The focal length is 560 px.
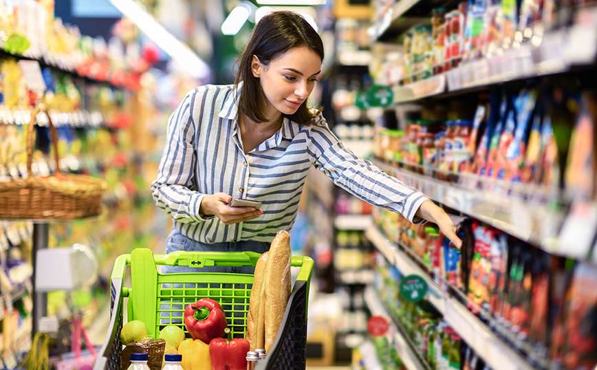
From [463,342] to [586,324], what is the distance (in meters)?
0.96

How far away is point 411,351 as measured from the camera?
260cm

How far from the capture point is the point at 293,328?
56.1 inches

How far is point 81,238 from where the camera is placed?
15.2ft

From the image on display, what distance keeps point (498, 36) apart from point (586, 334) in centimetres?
93

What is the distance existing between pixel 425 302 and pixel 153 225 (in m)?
5.90

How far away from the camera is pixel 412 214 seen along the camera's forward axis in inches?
62.5

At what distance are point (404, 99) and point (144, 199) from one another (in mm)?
5212

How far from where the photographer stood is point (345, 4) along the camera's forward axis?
15.9ft

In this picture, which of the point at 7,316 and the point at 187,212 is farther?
the point at 7,316

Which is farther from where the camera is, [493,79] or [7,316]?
[7,316]

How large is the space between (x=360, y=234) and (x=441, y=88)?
3.07 metres

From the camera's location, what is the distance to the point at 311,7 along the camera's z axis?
1090 centimetres

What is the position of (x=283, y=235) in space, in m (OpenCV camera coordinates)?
(-0.04, 0.13, 1.46)

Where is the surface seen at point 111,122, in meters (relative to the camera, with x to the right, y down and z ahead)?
(-1.81, -0.60, 5.47)

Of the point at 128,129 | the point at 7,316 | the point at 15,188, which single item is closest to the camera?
the point at 15,188

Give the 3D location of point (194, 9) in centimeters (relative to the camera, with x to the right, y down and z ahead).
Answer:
(-259, -439, 1408)

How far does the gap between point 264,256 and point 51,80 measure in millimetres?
3090

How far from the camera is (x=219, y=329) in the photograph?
1.52 m

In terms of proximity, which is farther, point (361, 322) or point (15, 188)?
point (361, 322)

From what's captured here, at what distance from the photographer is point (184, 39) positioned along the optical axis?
12.5 meters

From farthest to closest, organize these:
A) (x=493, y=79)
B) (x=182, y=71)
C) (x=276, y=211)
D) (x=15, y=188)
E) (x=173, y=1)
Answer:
1. (x=182, y=71)
2. (x=173, y=1)
3. (x=15, y=188)
4. (x=276, y=211)
5. (x=493, y=79)

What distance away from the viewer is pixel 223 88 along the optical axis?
1900mm
